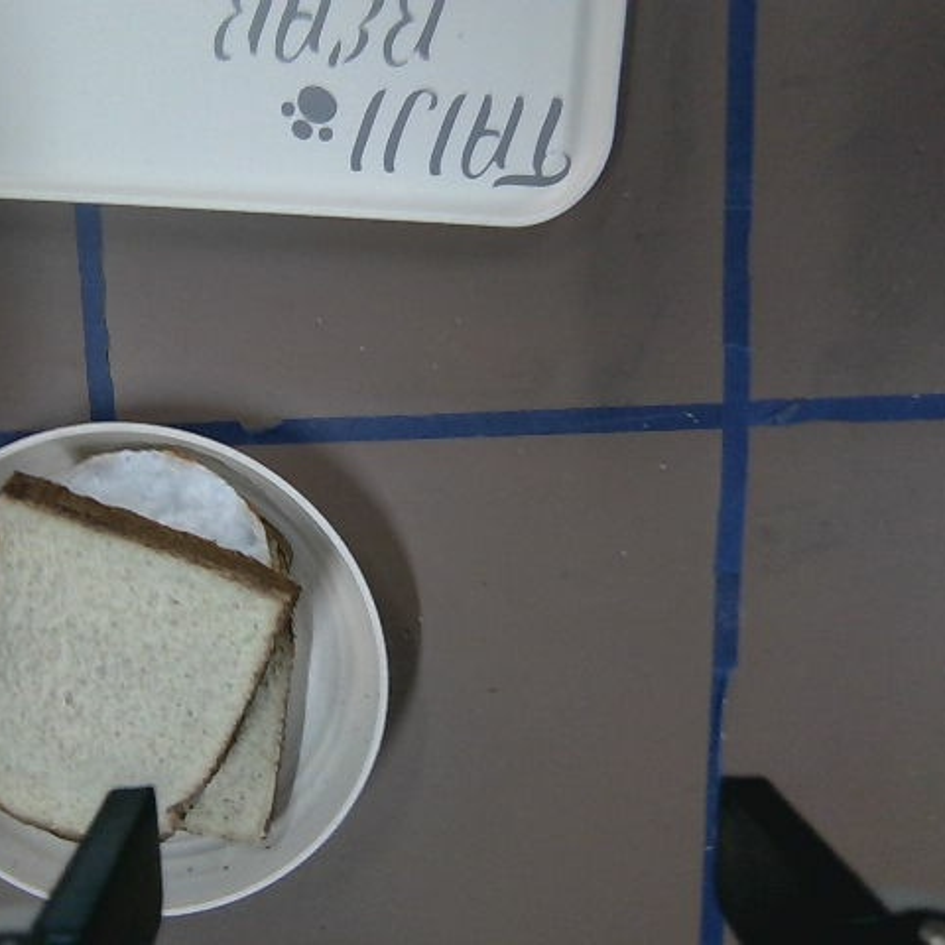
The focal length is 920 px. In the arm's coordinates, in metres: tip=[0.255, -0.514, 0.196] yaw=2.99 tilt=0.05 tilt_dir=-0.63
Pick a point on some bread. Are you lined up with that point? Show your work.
Bread: at (121, 640)
Spot straight below the gripper: (417, 570)
Gap right in the image: about -0.108 m
Gap up in the image: about -0.016 m
Image right, in the arm's axes = (cos(yaw), sin(yaw)) = (cos(2.99), sin(2.99)) = (-0.989, 0.151)
Image up, in the arm's axes = (-sin(yaw), cos(yaw)) = (-0.151, -0.989)
Move = gap right * image right + gap up * image up = -0.108 * (-0.989, 0.151) + (-0.016) * (-0.151, -0.989) = (0.109, 0.000) m
Goal = tip + move = (0.255, -0.514) + (0.109, 0.000) = (0.364, -0.514) m
Length of the move = sqrt(0.109^2 + 0.000^2) = 0.109 m
Lined up (within 0.02 m)? 0.109 >= 0.02, so no
